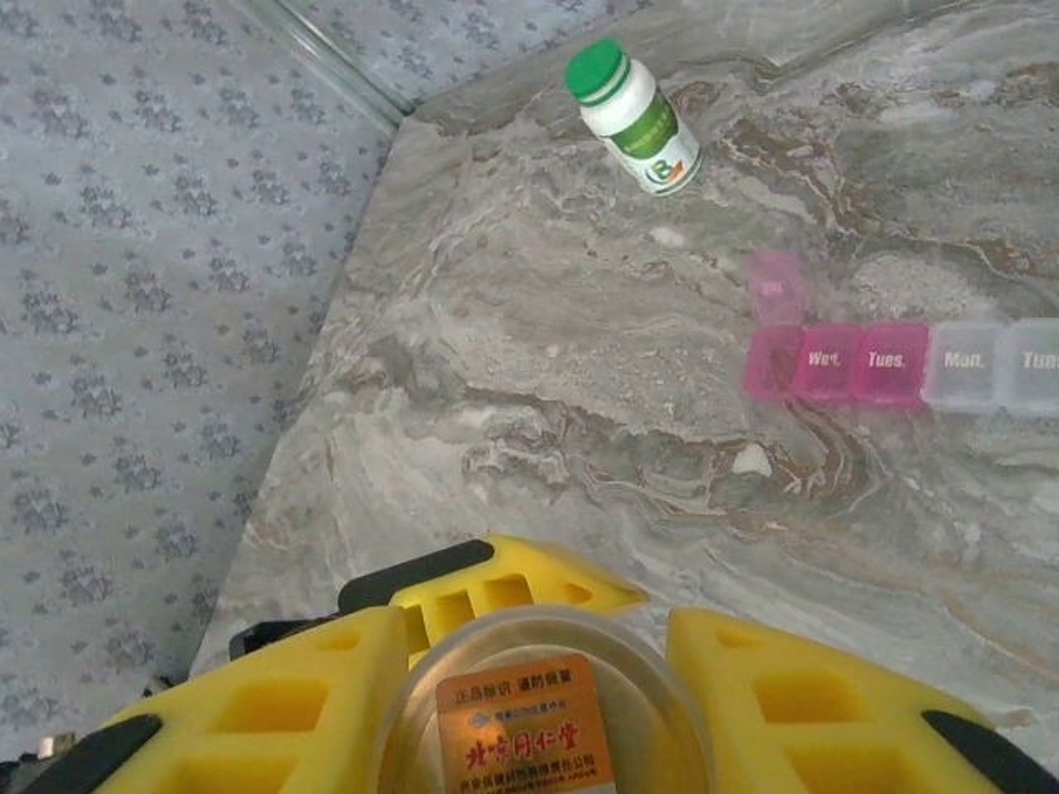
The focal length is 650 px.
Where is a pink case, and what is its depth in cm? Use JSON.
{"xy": [891, 356], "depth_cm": 29.9}
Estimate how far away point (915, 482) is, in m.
0.293
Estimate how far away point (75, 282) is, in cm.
61.4
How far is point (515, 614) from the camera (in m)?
0.081
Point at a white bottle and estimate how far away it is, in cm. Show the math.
Position in the image: (626, 111)
Opposite edges: (584, 50), (680, 187)
Apparent size = √((680 − 584)² + (187 − 50)²) = 167 px
Actual size ≈ 11.1 cm
Depth = focal length × actual size / apparent size = 650 × 11.1 / 167 = 43.2 cm
